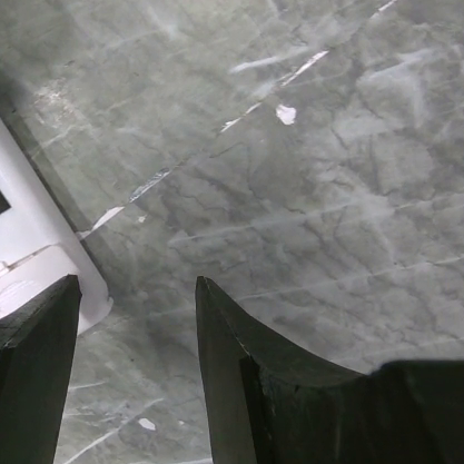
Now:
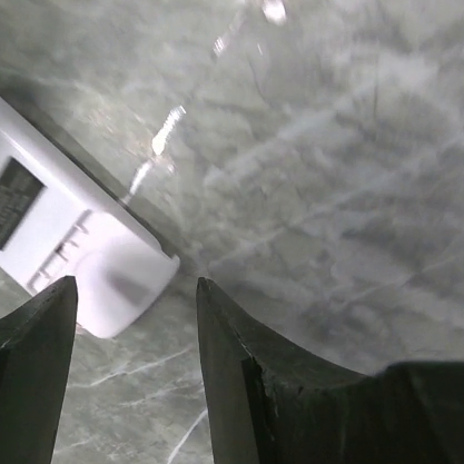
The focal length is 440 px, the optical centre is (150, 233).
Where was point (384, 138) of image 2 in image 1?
[335, 253]
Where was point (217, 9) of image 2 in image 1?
[236, 92]
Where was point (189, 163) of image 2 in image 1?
[161, 220]
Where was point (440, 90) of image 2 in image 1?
[388, 230]
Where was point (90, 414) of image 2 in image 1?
out of view
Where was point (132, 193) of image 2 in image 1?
[94, 230]
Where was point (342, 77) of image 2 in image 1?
[321, 192]
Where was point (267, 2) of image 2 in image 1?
[282, 106]
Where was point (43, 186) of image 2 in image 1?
[9, 207]
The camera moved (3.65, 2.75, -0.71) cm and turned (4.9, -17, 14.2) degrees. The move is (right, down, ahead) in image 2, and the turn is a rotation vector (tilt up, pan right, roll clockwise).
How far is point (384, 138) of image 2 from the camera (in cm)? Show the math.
Same point in image 1: (335, 253)
Lens distortion: small
Without the rotation = (335, 253) rotated by (-4.9, 17, -14.2) degrees = (521, 225)
Disparity in x = 521 - 384 = 137 px
Pixels from centre = 521 - 150 = 371 px
Depth = (focal length * move right - pixels from centre * move ahead) / disparity = (440 * 3.65 - 371 * (-0.71)) / 137 = (1606 - (-263.41)) / 137 = 1869.41 / 137 = 13.6 cm
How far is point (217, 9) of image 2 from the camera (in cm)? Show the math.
Same point in image 1: (236, 92)
Lens distortion: small
Without the rotation = (236, 92) rotated by (-4.9, 17, -14.2) degrees = (341, 86)
Disparity in x = 341 - 217 = 124 px
Pixels from centre = 341 - 150 = 191 px
Depth = (focal length * move right - pixels from centre * move ahead) / disparity = (440 * 3.65 - 191 * (-0.71)) / 124 = (1606 - (-135.61)) / 124 = 1741.61 / 124 = 14.0 cm
